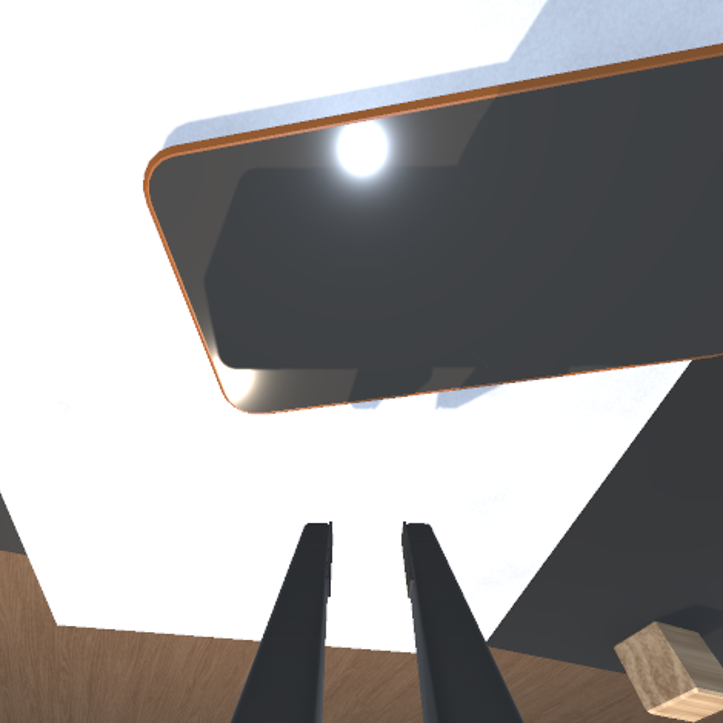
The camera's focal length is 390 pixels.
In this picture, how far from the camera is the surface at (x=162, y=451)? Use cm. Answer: 13.4
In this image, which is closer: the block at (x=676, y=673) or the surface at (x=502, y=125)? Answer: surface at (x=502, y=125)
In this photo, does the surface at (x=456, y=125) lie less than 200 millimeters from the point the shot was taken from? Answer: yes
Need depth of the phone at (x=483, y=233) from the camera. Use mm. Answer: 93
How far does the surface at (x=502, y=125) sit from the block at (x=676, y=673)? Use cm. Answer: 25.5
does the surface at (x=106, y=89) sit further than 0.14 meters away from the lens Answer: no
